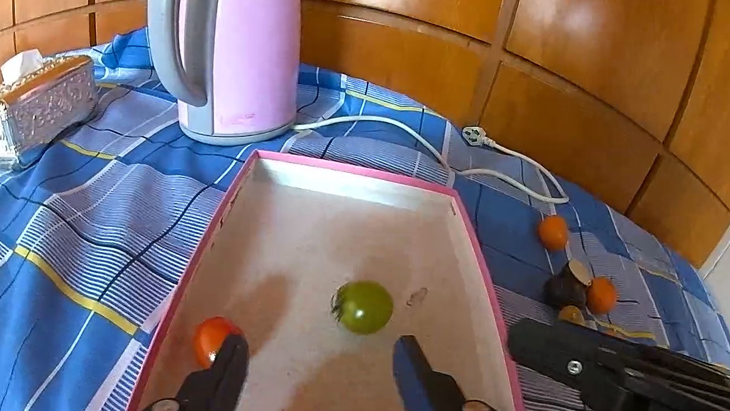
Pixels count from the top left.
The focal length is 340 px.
To bring the green tomato at (360, 304) toward the small red tomato at (214, 329), should the gripper drag it leftward in the image? yes
If the image is turned a quarter turn counterclockwise, does the green tomato at (360, 304) end up lower or higher than the small red tomato at (214, 329)? higher
